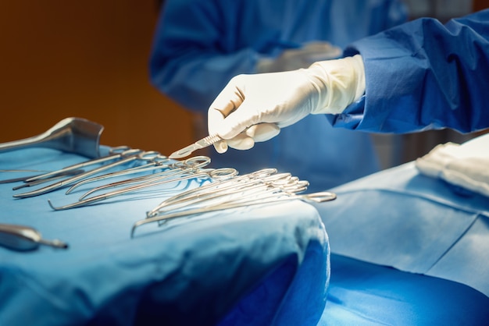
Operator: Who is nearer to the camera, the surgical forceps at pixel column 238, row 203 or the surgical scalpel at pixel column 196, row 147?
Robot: Closer: the surgical forceps
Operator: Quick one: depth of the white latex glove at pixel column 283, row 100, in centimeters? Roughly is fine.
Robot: Somewhere near 91cm.
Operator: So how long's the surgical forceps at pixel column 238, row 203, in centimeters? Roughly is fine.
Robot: It's 19cm long.
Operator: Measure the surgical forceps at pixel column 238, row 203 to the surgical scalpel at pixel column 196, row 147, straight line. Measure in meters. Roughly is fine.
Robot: 0.14m
